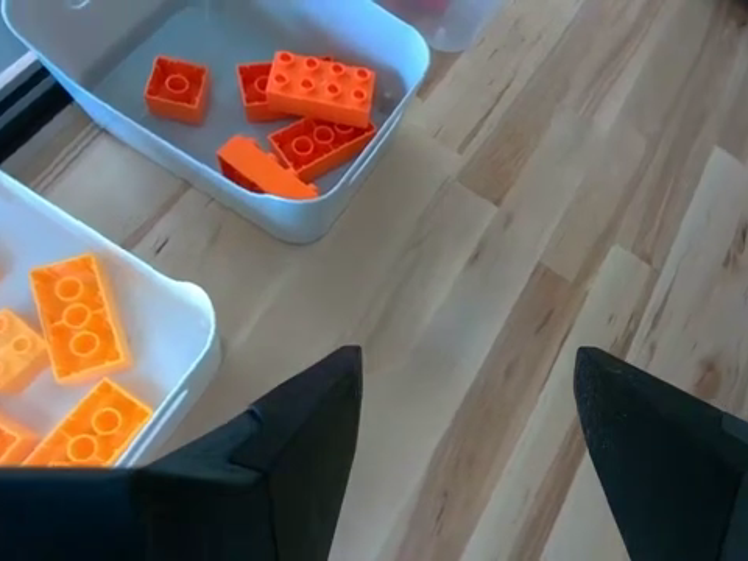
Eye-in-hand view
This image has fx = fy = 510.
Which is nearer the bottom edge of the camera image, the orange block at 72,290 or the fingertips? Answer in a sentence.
The fingertips are nearer the bottom of the camera image than the orange block at 72,290.
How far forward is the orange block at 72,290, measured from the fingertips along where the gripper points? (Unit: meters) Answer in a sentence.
To be level with the orange block at 72,290, the gripper must still advance 0.159 meters.
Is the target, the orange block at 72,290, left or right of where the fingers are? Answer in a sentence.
For alignment with the orange block at 72,290, the direction of travel is left.
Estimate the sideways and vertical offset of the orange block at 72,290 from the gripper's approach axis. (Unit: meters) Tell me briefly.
Move 0.207 meters left and 0.041 meters down.
